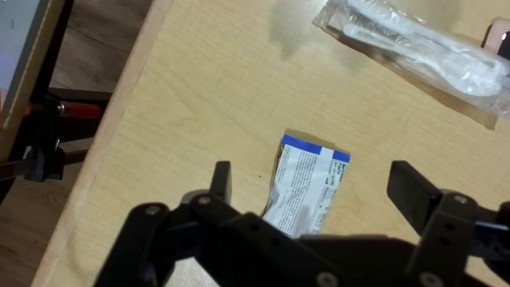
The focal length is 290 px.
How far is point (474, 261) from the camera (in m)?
0.306
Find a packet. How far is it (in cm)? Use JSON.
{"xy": [305, 185], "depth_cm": 30.4}
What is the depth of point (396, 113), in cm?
29.8
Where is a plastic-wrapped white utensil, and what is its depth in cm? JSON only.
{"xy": [422, 48], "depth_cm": 27.1}
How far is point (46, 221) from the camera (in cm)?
118.6
